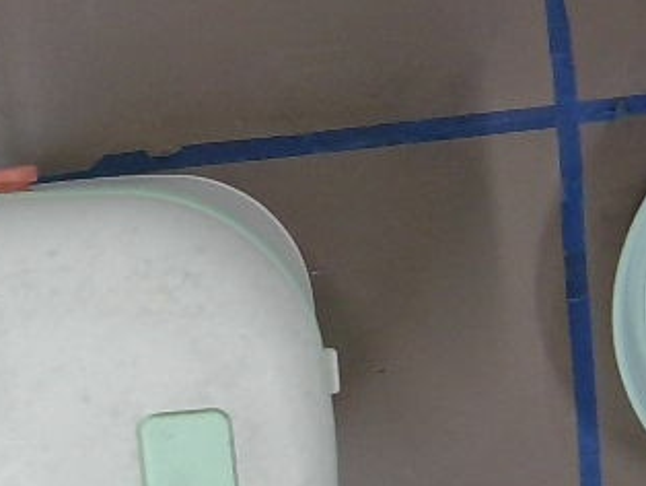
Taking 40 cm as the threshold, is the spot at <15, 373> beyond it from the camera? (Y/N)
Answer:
N
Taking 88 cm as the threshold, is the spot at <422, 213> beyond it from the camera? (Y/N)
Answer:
N
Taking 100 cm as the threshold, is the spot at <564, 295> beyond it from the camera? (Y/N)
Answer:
N
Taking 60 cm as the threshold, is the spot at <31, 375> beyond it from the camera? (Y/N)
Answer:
N
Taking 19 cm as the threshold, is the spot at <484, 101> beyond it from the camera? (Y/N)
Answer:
Y
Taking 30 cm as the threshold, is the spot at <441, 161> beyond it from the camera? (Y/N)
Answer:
Y
